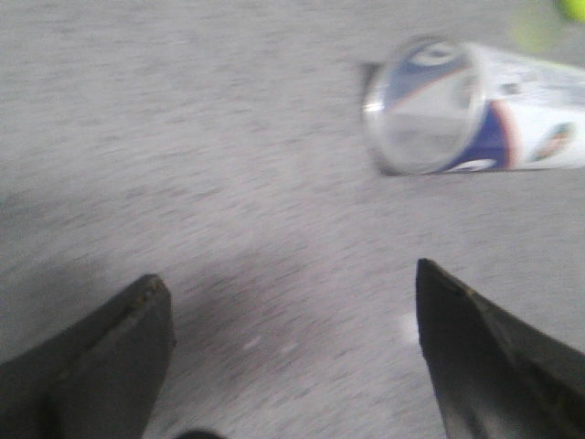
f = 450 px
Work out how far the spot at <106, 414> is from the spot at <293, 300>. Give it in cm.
14.1

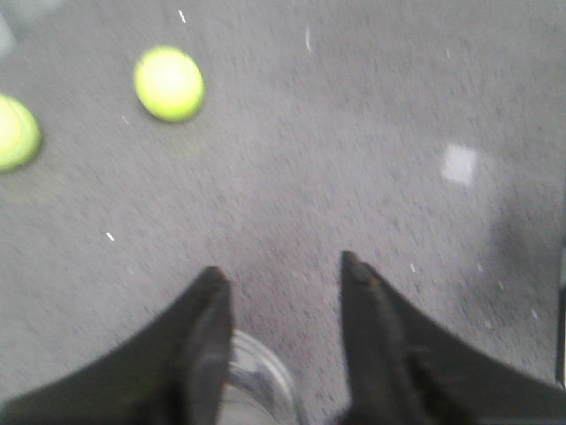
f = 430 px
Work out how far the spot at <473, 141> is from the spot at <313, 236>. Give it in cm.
20.2

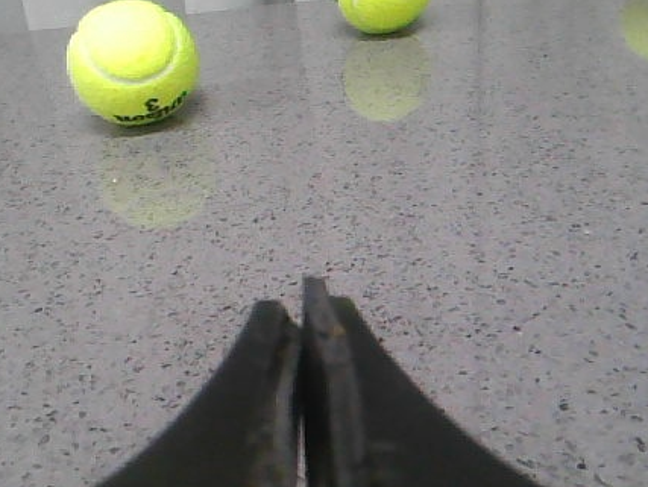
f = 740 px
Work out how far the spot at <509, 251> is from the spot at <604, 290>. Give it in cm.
3.6

